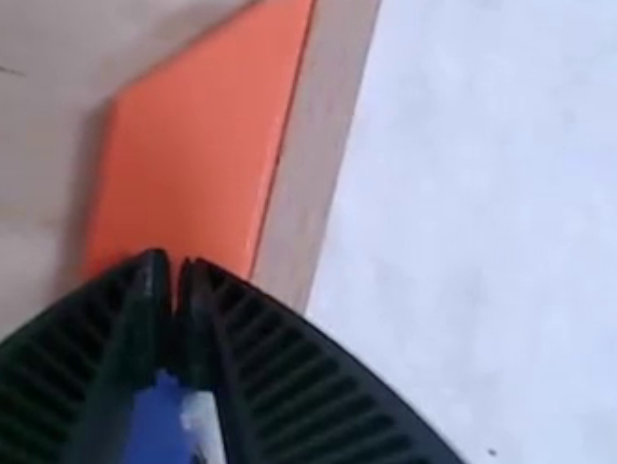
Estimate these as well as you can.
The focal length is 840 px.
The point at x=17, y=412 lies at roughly 9.5 centimetres from the camera.
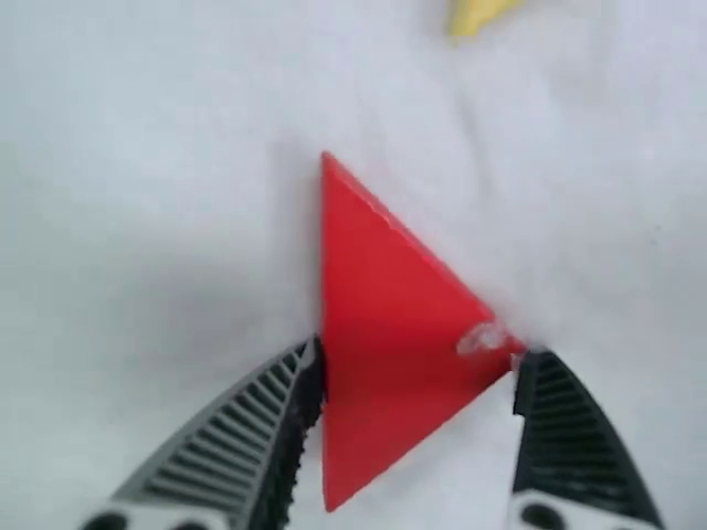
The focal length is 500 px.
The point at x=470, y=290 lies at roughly 11.4 centimetres from the camera.
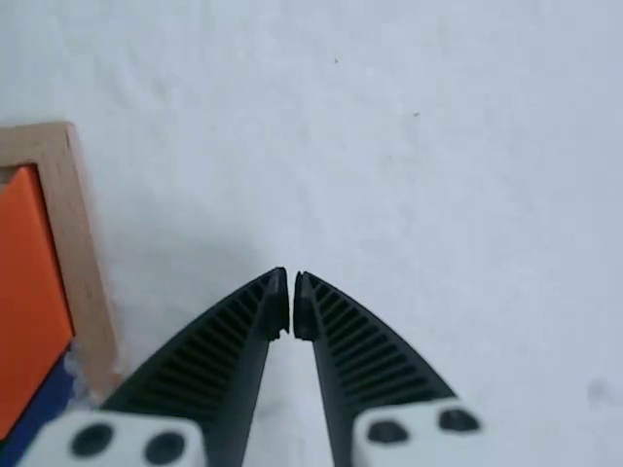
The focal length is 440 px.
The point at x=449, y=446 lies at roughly 7.0 centimetres from the camera.
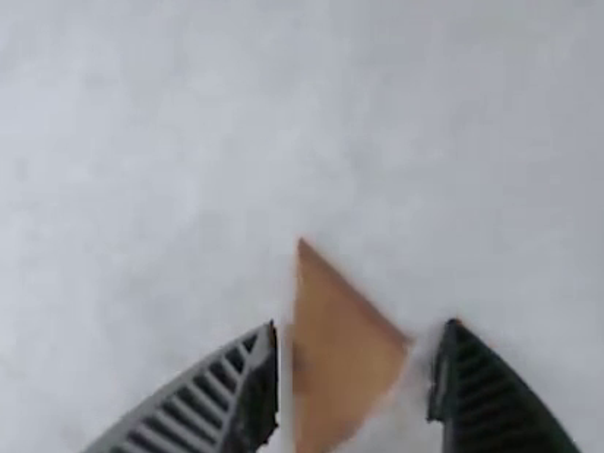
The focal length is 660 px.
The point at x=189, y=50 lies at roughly 10.5 centimetres from the camera.
